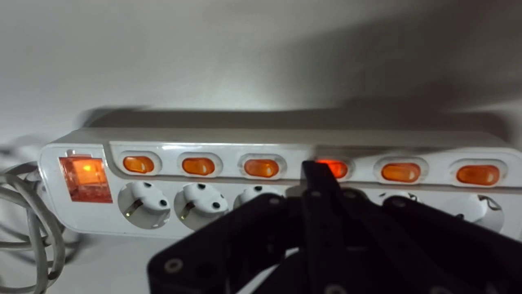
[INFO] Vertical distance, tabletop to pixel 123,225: 39 mm
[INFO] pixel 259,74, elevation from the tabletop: 0 mm
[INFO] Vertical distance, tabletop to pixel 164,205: 20 mm
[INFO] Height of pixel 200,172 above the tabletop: 36 mm
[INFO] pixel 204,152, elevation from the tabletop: 35 mm
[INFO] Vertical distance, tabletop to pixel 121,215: 39 mm
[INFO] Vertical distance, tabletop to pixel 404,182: 36 mm
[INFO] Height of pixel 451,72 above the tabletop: 0 mm
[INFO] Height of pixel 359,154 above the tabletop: 34 mm
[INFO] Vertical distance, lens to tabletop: 204 mm
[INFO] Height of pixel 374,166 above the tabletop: 35 mm
